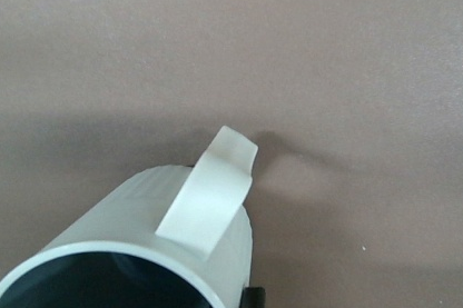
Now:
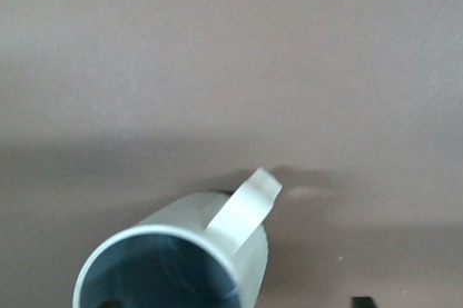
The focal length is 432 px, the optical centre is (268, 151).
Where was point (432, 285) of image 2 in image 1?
out of view
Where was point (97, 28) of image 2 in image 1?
out of view
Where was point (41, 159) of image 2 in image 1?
[1, 79]
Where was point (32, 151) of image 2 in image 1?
out of view
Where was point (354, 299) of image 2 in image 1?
on the gripper
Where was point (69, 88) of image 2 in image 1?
out of view
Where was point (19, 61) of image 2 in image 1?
out of view
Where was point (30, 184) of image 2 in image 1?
out of view
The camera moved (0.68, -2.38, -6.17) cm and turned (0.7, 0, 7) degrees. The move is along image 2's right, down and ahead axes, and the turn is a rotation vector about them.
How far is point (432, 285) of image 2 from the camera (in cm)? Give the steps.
Same point in image 1: out of view, so can't triangulate
Depth by eye ≈ 27.3 cm
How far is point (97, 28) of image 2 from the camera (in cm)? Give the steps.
Same point in image 1: out of view, so can't triangulate
Depth by eye ≈ 28.1 cm
